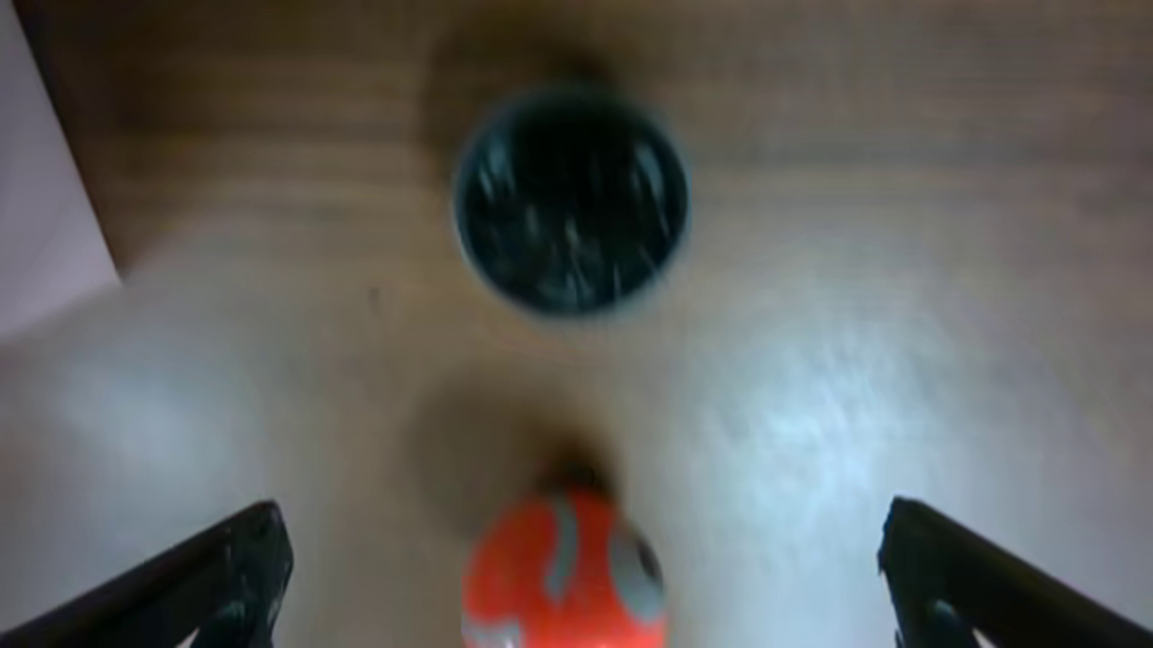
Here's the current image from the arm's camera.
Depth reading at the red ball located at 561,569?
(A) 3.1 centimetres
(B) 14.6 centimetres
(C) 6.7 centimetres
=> B
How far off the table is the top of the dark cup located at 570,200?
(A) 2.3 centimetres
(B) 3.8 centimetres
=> A
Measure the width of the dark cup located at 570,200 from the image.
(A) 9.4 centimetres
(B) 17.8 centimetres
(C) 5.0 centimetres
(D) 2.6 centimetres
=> C
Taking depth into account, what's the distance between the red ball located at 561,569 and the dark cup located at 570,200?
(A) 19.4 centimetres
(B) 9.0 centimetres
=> B
